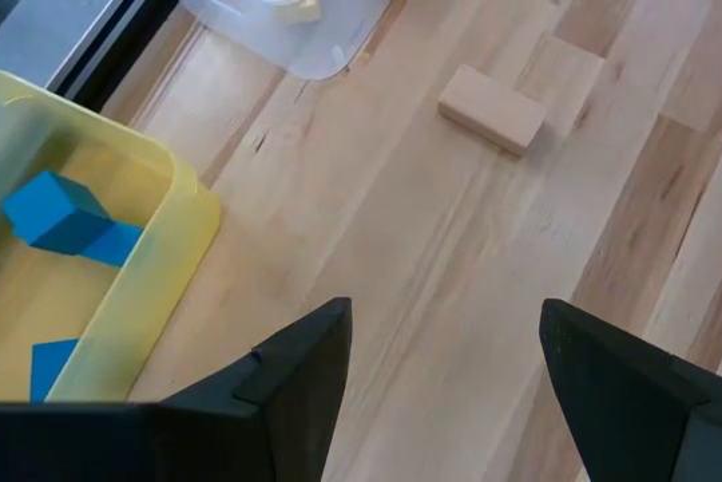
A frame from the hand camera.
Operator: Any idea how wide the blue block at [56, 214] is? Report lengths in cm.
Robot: 4.0 cm
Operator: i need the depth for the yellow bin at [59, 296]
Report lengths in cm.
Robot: 25.6 cm
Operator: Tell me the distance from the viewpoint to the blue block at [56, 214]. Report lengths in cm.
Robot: 21.8 cm
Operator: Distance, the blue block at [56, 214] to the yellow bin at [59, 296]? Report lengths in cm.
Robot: 6.7 cm
